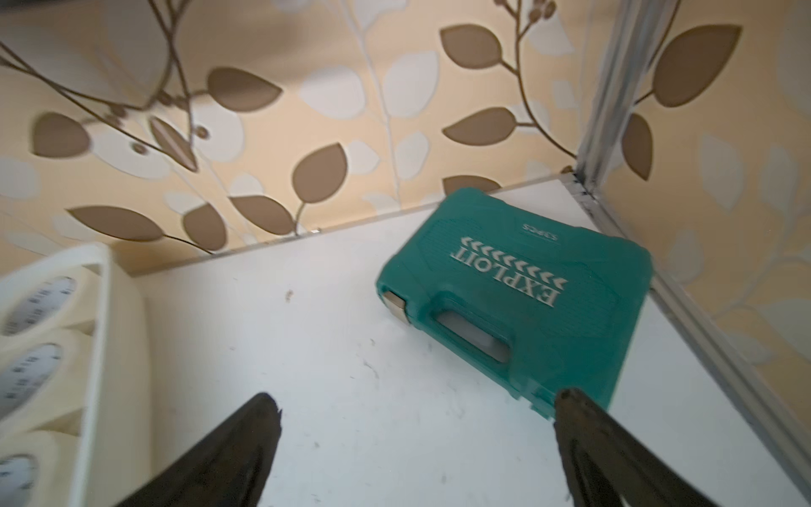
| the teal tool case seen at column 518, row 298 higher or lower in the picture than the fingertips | higher |
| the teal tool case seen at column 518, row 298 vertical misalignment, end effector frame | 0.078 metres down |
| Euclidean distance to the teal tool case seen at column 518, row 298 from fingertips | 0.214 metres |
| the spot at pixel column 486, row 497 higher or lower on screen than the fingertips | lower |
